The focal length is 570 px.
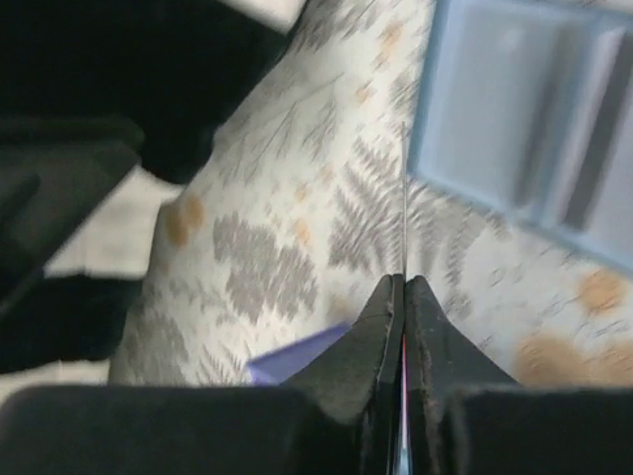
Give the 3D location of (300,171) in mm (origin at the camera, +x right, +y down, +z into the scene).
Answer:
(-9, -45, 387)

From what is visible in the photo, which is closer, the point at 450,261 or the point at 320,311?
the point at 450,261

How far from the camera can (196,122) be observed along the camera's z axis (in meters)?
0.34

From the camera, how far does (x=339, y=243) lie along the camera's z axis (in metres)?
0.37

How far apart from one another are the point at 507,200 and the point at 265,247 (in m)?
0.22

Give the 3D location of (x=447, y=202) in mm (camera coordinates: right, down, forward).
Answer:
(71, -19, 300)

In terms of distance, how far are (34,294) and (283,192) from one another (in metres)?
0.22

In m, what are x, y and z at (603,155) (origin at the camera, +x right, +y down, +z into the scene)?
(0.121, -0.034, 0.222)

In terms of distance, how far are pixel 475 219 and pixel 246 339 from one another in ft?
0.85

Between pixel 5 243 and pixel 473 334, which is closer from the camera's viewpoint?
pixel 5 243

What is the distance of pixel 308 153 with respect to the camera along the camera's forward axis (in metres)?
0.38

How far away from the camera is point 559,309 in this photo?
0.855ft

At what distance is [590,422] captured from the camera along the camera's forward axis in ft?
0.10

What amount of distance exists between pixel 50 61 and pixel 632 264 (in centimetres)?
30.2

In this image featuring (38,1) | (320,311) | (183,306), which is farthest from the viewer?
(183,306)

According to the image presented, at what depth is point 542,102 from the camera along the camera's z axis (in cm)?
23.5

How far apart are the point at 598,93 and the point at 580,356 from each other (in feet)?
0.41

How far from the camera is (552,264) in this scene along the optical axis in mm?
258

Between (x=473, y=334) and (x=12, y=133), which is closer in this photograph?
(x=12, y=133)

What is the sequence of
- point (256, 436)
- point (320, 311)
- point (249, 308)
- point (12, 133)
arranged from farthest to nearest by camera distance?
point (249, 308) > point (320, 311) > point (12, 133) > point (256, 436)

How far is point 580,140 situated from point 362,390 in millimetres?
196

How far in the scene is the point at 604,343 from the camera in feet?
0.81

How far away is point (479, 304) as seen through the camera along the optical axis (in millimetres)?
296
